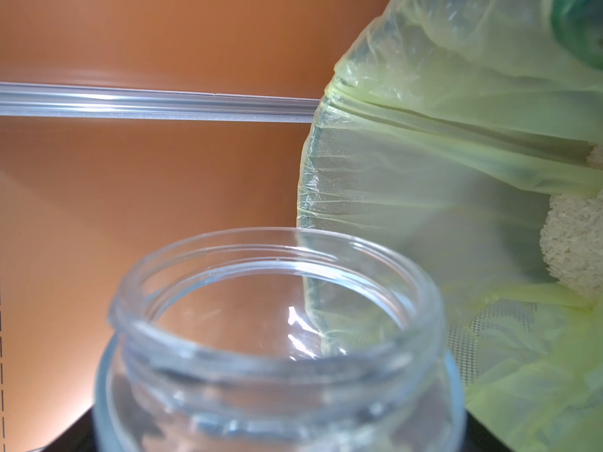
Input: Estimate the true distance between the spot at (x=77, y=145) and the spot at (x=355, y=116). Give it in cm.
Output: about 59.6 cm
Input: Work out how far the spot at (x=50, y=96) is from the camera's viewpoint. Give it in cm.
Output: about 45.6 cm
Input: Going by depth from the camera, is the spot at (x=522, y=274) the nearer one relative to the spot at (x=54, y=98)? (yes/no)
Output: yes
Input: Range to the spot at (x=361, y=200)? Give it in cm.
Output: about 25.4 cm
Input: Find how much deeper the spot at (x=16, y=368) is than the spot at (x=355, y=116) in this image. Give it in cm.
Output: about 22.5 cm
